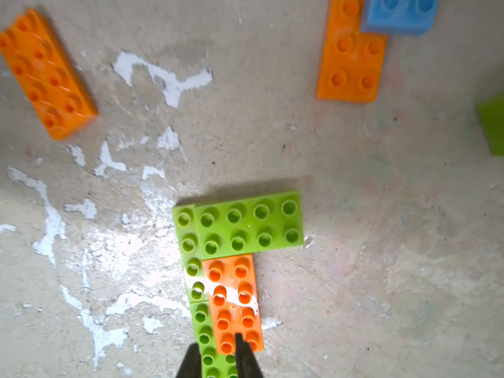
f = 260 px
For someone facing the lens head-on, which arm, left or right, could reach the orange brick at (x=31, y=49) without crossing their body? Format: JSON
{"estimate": "right"}

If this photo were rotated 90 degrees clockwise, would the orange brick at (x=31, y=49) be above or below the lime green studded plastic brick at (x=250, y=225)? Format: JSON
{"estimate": "above"}

